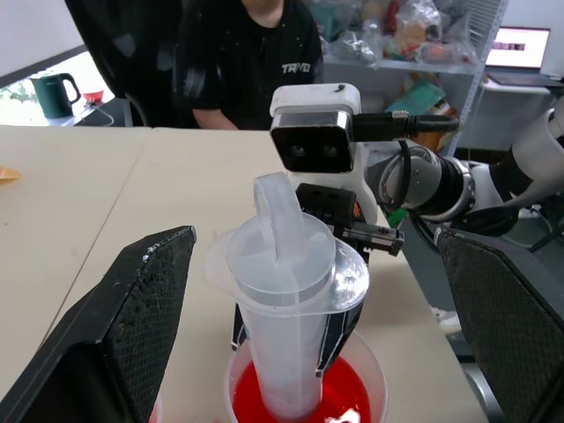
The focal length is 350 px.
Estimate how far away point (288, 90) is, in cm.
19.0
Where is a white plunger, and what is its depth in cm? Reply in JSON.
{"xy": [281, 230], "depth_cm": 12.6}
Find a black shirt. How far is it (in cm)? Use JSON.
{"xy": [247, 52], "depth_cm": 94.6}
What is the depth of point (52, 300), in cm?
34.6
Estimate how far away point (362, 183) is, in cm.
23.4
